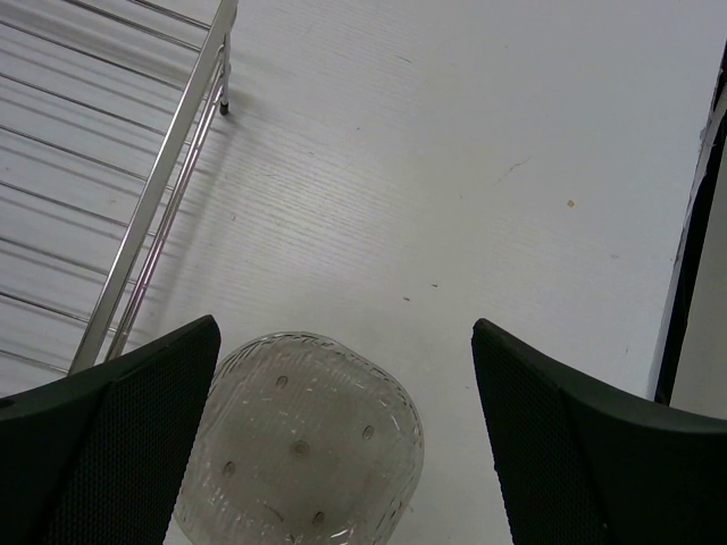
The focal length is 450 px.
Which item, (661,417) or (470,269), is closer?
(661,417)

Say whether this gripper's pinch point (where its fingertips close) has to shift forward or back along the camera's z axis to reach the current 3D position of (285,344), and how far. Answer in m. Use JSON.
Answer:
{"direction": "forward", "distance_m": 0.138}

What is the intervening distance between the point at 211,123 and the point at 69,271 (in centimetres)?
13.2

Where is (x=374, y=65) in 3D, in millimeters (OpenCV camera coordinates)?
(8, -154, 317)

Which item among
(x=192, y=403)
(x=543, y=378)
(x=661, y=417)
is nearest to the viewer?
(x=661, y=417)

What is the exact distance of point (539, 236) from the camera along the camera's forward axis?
323 millimetres

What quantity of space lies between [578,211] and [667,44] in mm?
162

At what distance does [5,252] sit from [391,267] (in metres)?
0.245

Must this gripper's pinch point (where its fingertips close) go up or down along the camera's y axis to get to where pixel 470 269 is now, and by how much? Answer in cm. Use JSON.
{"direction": "up", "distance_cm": 2.3}

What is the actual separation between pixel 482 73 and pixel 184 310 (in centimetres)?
27.0

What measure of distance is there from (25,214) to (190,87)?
0.172 m

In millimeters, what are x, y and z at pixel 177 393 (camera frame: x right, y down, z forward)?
(-48, 30, 115)

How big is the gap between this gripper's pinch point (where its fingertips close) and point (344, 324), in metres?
0.150

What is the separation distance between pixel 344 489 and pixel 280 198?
0.198 meters

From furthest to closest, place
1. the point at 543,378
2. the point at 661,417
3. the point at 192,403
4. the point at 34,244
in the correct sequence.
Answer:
the point at 34,244, the point at 192,403, the point at 543,378, the point at 661,417

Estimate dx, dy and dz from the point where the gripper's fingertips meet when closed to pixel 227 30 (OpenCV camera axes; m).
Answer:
(-0.057, -0.132, 0.055)

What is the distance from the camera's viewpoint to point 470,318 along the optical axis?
12.25 inches

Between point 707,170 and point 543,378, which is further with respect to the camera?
point 707,170

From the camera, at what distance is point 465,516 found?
0.982 feet

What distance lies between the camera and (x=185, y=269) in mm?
288

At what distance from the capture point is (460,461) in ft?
0.990

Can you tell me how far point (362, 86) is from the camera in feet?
1.033

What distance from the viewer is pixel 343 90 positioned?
313 mm

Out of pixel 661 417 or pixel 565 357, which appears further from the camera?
pixel 565 357

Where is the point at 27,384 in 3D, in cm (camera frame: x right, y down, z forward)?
(-20.6, 6.4, 26.9)

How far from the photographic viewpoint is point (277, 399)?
28.7cm

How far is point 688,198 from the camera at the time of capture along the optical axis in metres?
0.344
